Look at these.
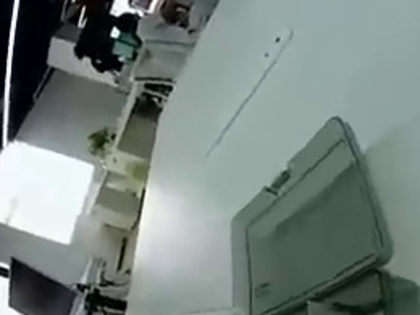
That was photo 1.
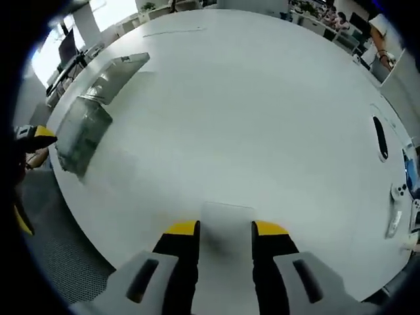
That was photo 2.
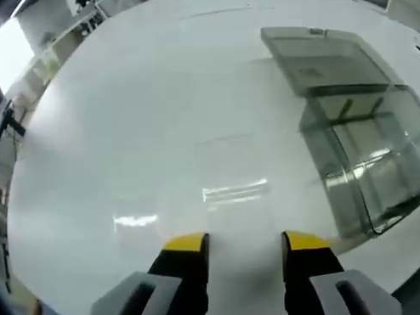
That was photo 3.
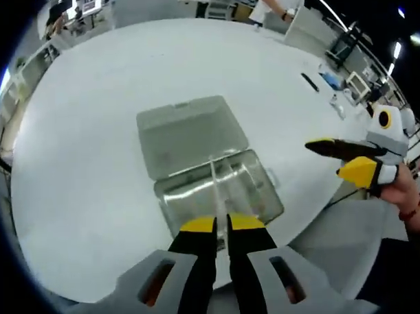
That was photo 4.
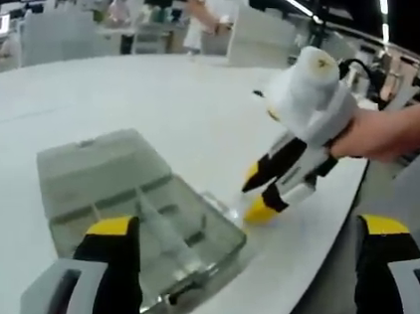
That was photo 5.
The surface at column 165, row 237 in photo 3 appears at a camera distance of 134 millimetres.
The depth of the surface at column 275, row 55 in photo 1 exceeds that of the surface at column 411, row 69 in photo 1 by 263 millimetres.
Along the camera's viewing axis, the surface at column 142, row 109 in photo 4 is 279 millimetres out.
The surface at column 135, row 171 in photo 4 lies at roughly 228 millimetres from the camera.
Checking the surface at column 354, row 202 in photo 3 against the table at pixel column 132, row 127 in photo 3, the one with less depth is the surface at column 354, row 202 in photo 3.
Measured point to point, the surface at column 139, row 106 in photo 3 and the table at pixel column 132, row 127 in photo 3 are 32 millimetres apart.
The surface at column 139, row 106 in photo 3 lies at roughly 209 millimetres from the camera.
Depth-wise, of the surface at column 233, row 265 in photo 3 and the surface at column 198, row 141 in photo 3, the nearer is the surface at column 233, row 265 in photo 3.
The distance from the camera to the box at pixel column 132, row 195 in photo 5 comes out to 216 millimetres.
